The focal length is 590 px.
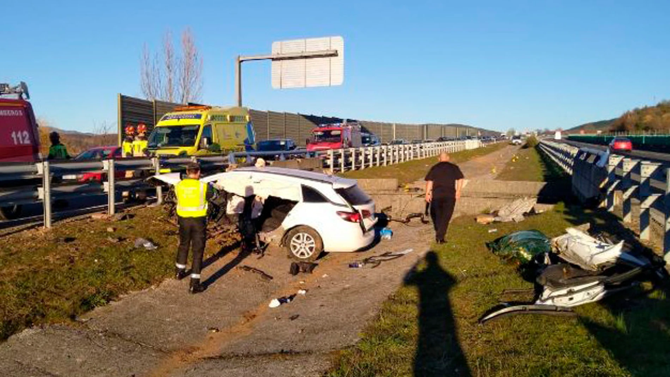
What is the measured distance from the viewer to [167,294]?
7.61 m

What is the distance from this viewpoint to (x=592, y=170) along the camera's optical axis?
14.6 metres

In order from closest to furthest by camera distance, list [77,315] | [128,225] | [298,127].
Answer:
[77,315], [128,225], [298,127]

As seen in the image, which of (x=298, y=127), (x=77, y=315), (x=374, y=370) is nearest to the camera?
(x=374, y=370)

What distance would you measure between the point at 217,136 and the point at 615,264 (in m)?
12.8

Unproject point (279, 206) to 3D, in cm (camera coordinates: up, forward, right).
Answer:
(-32, 1048, -97)

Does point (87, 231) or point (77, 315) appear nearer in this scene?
point (77, 315)

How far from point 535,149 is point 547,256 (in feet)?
229

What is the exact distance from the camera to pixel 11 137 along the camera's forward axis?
1155 cm

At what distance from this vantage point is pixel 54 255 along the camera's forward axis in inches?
309

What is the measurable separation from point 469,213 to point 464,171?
17.6 meters

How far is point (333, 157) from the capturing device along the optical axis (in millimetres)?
24766

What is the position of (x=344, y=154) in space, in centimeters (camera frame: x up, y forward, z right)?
(156, 2702, 44)

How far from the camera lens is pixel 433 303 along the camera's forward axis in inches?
271

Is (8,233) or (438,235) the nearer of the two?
(8,233)

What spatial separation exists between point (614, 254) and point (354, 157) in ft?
70.5

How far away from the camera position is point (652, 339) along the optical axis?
5016 mm

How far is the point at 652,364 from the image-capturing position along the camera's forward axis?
450 centimetres

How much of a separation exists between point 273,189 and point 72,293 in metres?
3.91

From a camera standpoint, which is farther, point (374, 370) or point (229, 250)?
point (229, 250)

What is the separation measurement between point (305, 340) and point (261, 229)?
4.34 meters

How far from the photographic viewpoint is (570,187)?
68.8 ft

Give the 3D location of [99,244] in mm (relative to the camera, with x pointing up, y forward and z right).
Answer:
(-820, 8688, -3448)
